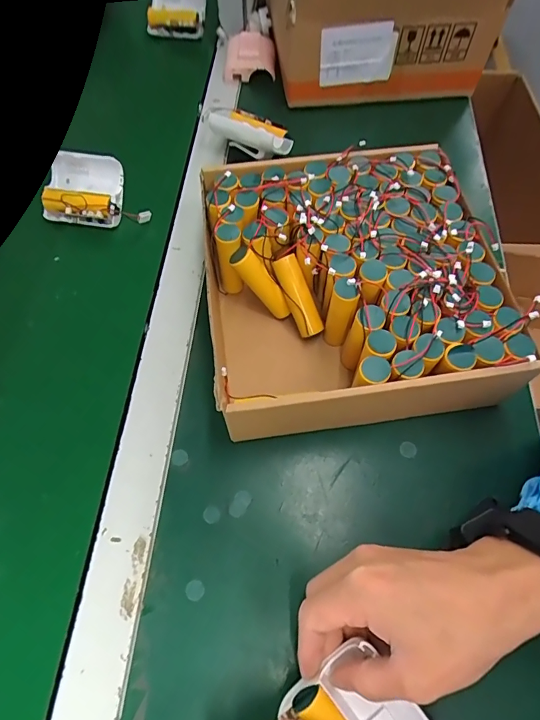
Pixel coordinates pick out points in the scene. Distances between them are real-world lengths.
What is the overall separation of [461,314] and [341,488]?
16.0 centimetres

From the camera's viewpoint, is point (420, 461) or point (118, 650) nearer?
point (118, 650)

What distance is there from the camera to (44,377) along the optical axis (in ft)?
1.362

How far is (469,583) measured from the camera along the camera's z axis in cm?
22.5

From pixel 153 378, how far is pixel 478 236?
29.7 centimetres

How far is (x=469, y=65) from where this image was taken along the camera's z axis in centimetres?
51.0

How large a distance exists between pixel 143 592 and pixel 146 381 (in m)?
0.162

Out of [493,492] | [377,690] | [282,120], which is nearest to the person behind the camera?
[377,690]

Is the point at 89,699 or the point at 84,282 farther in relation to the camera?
the point at 84,282

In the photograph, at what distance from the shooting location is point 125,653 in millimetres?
283

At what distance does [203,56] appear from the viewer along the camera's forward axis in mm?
627

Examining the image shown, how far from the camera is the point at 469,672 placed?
0.213 metres

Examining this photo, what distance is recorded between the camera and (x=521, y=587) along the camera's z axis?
0.224 meters

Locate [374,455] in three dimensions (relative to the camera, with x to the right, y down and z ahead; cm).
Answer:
(8.3, 7.7, 34.5)

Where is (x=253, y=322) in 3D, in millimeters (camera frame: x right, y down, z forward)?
(-15, -35, 401)

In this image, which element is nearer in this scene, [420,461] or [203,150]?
[420,461]

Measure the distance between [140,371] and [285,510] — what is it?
170 millimetres

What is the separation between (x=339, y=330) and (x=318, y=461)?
112 mm

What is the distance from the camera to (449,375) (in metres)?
0.297

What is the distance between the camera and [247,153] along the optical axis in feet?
1.608

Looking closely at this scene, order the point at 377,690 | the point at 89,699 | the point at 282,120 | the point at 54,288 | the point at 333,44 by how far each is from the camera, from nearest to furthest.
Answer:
the point at 377,690 < the point at 89,699 < the point at 54,288 < the point at 333,44 < the point at 282,120

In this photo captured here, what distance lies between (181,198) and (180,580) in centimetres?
36.8

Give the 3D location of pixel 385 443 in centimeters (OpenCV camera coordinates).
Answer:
(9.3, 6.7, 34.9)
